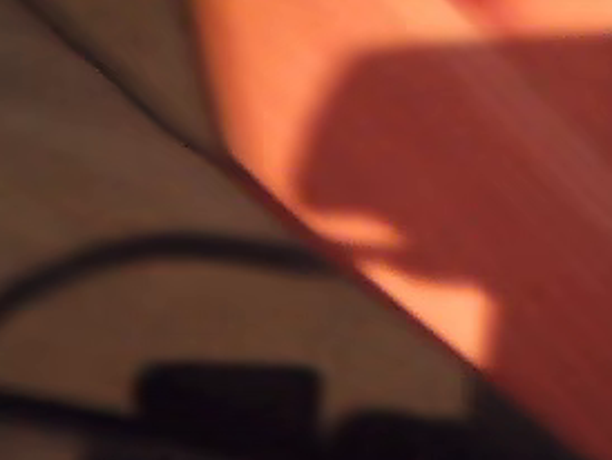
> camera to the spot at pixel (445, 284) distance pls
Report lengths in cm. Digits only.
15.1
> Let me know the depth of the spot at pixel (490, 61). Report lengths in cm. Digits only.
15.5
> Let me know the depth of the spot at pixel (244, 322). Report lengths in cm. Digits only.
15.2
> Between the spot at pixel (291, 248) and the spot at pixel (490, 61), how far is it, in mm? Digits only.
41
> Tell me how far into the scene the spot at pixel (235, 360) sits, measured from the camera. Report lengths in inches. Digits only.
6.0
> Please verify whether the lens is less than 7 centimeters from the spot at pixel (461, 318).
Nope.
